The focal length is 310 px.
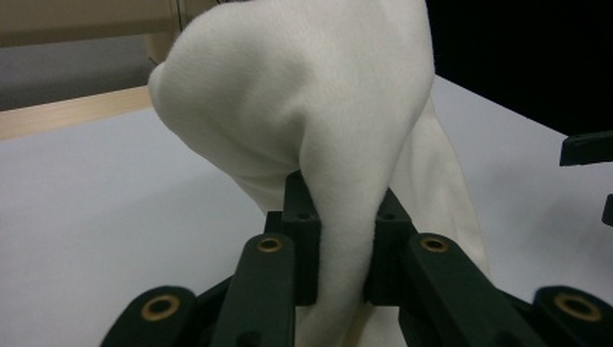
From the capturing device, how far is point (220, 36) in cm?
7.3

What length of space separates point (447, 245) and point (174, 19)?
1.75 metres

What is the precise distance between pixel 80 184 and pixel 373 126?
0.896 ft

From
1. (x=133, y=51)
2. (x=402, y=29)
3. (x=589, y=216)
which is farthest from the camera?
(x=133, y=51)

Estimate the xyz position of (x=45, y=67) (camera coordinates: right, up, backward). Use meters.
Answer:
(-1.508, 0.617, -1.799)

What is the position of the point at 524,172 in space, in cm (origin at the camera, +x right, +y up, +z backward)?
(24.3, 0.1, -34.7)

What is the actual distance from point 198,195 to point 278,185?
173 millimetres

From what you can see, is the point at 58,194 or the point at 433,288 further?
the point at 58,194

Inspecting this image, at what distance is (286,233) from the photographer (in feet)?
0.25

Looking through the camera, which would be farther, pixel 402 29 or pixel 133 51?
pixel 133 51

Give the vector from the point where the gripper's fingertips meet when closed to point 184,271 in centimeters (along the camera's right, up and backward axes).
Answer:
(-9.2, -5.8, -9.8)

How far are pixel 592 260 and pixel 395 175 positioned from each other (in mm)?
269

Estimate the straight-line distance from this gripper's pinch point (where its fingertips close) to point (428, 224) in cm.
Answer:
4.1

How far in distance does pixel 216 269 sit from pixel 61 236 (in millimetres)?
113

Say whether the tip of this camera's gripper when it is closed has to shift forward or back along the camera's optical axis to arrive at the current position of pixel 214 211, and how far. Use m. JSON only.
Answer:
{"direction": "forward", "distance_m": 0.139}

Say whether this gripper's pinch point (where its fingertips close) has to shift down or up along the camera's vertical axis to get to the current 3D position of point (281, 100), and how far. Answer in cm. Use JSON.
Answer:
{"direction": "up", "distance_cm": 2.5}

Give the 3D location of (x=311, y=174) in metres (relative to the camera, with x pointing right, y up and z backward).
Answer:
(0.001, 0.000, -0.079)

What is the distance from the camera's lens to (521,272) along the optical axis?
0.794ft

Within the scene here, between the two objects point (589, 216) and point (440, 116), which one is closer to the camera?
point (589, 216)

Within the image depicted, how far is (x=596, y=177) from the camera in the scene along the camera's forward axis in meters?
0.36

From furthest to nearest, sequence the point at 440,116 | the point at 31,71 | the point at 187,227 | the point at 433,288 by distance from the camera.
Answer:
1. the point at 31,71
2. the point at 440,116
3. the point at 187,227
4. the point at 433,288

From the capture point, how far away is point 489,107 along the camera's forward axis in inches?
18.43

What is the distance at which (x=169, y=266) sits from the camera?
212mm

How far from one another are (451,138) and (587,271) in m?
0.19

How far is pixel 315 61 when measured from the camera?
72 mm

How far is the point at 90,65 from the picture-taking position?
74.39 inches

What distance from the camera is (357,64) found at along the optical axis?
77mm
